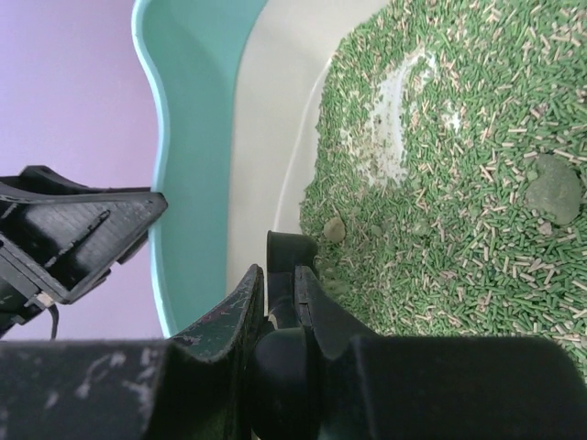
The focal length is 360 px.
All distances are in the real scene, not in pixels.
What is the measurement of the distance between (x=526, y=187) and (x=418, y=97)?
0.361 feet

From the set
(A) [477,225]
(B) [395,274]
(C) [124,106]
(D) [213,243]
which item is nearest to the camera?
(A) [477,225]

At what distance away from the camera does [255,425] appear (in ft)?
0.254

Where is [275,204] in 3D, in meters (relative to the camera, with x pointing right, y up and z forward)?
(-0.016, 0.016, 0.323)

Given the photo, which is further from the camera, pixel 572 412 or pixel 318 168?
pixel 318 168

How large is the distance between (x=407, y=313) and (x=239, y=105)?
210mm

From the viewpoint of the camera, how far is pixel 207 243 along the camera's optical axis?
0.277m

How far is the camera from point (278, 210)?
32.4 centimetres

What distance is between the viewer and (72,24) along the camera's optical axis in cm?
56.7

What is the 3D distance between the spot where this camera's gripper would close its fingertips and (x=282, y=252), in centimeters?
3.5

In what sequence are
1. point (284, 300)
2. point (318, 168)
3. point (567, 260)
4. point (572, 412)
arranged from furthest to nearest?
1. point (318, 168)
2. point (567, 260)
3. point (284, 300)
4. point (572, 412)

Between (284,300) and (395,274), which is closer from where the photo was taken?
(284,300)

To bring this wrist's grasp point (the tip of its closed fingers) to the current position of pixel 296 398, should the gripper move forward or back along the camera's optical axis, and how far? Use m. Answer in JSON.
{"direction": "back", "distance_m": 0.074}

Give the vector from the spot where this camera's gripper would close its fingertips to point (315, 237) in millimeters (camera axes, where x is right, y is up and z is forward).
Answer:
(24, 7, 170)

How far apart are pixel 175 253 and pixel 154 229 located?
0.023 metres

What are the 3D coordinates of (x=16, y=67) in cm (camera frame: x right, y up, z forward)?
(-41.0, 23.1, 52.7)

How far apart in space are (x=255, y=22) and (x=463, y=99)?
0.166m

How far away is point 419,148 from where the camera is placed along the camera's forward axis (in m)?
0.250

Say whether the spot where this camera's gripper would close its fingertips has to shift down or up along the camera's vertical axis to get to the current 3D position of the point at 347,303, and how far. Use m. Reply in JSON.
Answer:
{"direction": "down", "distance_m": 0.044}

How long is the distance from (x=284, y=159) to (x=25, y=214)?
0.651ft

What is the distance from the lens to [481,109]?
0.212m

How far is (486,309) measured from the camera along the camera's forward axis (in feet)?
0.611

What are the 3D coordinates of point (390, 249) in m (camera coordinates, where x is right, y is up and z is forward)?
(0.069, -0.019, 0.255)

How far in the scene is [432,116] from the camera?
245 mm

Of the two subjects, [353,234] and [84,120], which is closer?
[353,234]

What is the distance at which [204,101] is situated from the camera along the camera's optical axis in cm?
27.3

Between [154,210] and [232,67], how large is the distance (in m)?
0.141
